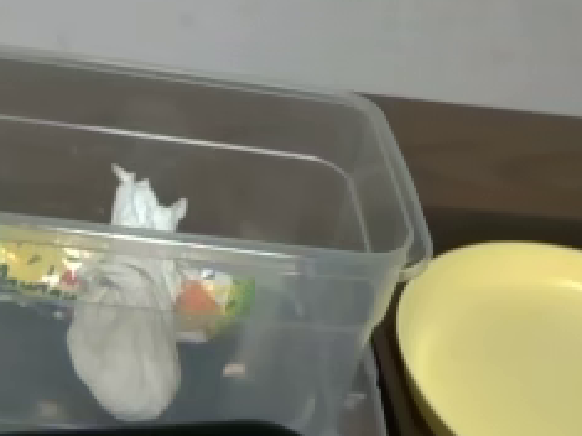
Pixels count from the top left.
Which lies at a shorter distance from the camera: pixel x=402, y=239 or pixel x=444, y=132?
pixel x=402, y=239
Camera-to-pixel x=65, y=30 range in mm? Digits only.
581
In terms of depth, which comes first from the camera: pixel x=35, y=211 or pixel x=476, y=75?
pixel x=35, y=211
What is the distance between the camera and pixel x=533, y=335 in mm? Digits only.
400
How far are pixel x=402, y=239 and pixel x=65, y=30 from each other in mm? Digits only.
397
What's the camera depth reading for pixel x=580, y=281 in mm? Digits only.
435
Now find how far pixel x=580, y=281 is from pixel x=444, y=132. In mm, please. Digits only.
193
